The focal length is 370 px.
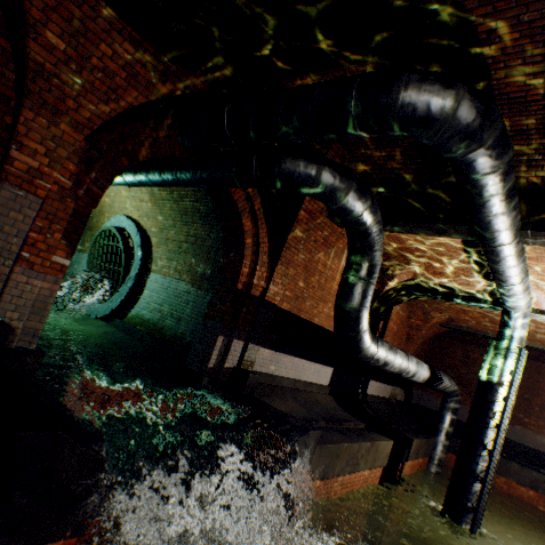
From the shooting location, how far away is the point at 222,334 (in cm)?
752

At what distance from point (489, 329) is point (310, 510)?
1049cm

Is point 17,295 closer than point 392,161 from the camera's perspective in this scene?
Yes

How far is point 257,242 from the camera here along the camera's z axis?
7748 mm

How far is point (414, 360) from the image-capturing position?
8.70m

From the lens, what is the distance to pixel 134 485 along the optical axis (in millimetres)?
3614

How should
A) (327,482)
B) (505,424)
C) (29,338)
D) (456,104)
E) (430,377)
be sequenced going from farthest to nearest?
(430,377) > (505,424) > (327,482) > (29,338) > (456,104)

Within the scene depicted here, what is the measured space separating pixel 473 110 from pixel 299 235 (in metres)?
4.54

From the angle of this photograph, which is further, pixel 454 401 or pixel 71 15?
pixel 454 401

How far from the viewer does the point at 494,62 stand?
360 cm

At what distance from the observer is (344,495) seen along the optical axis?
25.6 feet

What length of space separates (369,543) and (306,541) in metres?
4.25

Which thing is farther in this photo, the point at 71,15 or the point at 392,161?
the point at 392,161

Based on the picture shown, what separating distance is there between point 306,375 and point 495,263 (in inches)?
224

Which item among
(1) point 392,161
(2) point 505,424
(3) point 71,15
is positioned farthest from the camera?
(2) point 505,424

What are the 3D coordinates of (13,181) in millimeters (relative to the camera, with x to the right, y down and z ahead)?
(-2988, -1038, 4315)

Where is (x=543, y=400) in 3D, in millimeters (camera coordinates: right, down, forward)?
(12179, 5788, 16001)

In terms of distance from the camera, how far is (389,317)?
45.4 feet

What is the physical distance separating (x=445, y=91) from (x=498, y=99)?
2.99 ft

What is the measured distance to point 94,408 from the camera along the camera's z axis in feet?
15.6

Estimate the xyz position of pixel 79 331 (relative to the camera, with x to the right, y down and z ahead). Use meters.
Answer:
(-5.29, 1.66, 9.97)

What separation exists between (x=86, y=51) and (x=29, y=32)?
1.74ft

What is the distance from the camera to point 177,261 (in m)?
10.2
